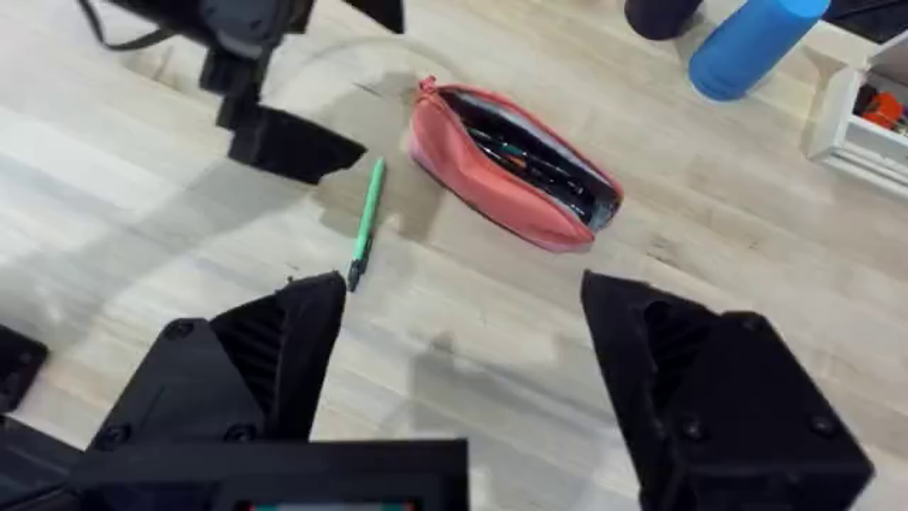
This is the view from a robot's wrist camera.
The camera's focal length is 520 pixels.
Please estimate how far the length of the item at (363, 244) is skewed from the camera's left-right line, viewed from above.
About 79°
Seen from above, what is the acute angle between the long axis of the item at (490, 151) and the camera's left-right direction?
About 37°
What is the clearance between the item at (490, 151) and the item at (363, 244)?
About 0.030m
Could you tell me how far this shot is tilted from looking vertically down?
About 10°
